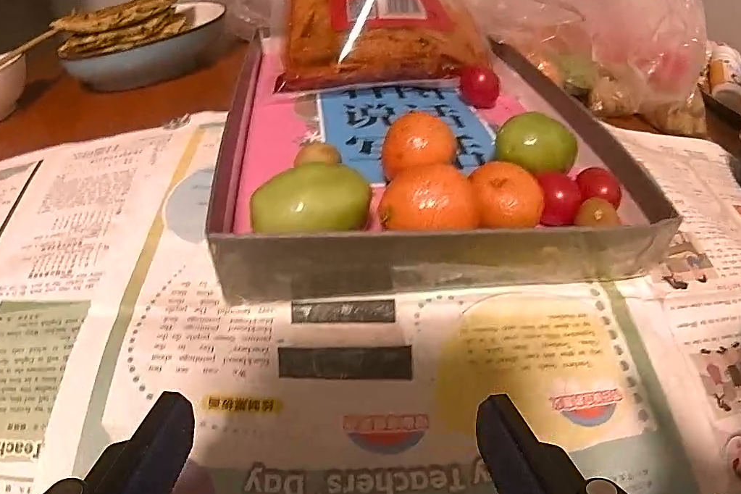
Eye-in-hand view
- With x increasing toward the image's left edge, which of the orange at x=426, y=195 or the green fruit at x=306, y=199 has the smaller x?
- the orange
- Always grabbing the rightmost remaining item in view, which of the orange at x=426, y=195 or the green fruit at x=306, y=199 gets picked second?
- the green fruit
